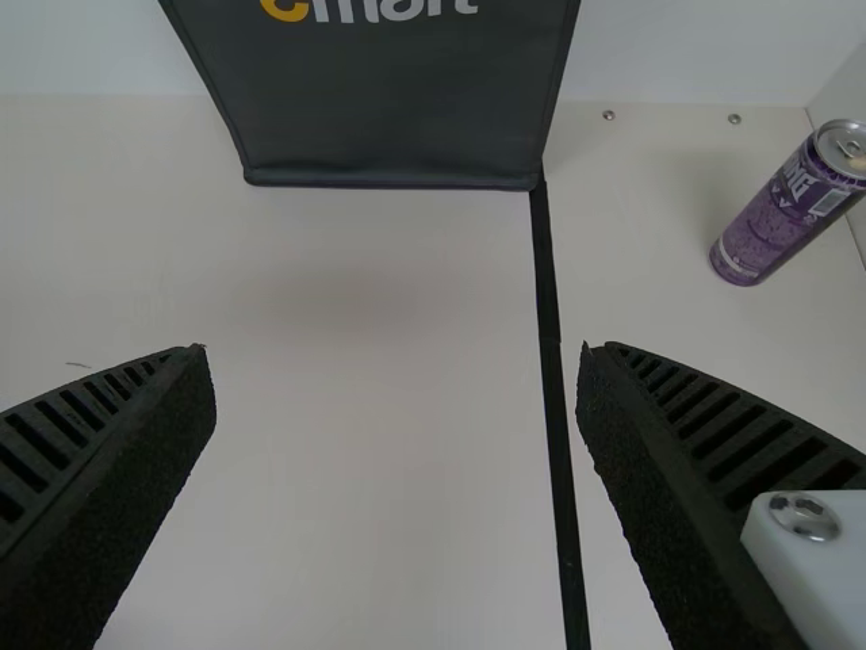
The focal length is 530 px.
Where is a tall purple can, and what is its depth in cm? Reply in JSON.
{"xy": [819, 183], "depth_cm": 37.6}
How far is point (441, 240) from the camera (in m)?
0.516
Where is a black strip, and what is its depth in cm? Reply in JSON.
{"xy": [573, 589], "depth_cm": 39.0}
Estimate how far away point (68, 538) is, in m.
0.067
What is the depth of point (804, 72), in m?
0.561
